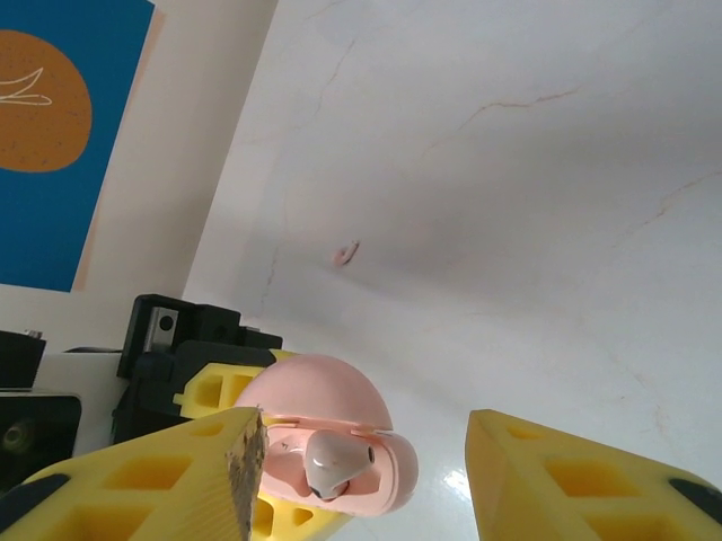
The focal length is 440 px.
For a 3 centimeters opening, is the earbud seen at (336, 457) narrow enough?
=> Yes.
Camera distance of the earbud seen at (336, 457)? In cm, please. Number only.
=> 10.5
